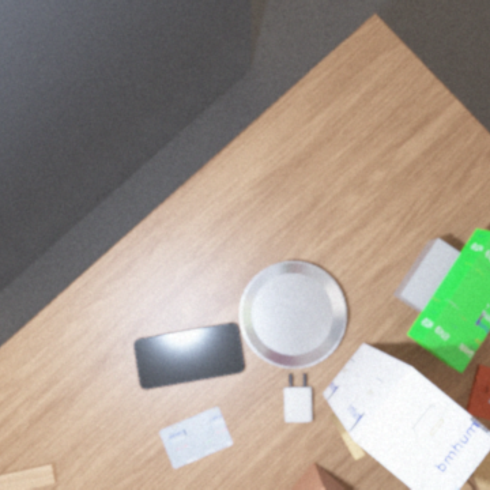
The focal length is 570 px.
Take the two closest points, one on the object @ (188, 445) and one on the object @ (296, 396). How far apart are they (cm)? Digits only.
7.7

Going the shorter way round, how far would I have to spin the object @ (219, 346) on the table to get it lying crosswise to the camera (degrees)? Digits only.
10

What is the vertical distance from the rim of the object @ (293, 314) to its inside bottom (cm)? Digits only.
1.1

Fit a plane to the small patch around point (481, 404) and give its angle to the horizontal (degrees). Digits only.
0

